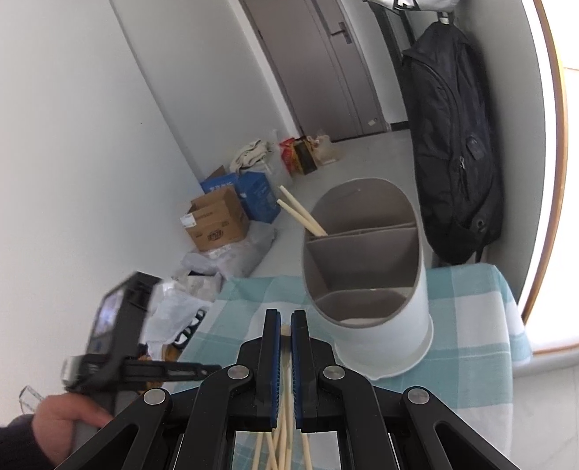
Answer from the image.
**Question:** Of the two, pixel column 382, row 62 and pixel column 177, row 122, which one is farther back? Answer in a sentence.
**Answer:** Ranking pixel column 382, row 62 and pixel column 177, row 122 by depth, the farther comes out as pixel column 382, row 62.

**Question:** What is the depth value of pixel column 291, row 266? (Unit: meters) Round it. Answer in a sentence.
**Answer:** The image puts pixel column 291, row 266 at a depth of 1.2 metres.

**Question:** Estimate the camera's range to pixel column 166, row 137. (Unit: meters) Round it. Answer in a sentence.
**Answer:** Seen from the camera, pixel column 166, row 137 lies at a depth of 1.3 metres.

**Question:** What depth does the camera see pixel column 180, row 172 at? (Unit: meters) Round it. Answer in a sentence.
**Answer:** The range from the camera to pixel column 180, row 172 is 1.3 metres.

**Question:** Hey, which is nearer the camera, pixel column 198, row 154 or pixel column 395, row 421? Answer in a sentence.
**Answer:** Comparing pixel column 198, row 154 with pixel column 395, row 421, the nearer to the camera is pixel column 395, row 421.

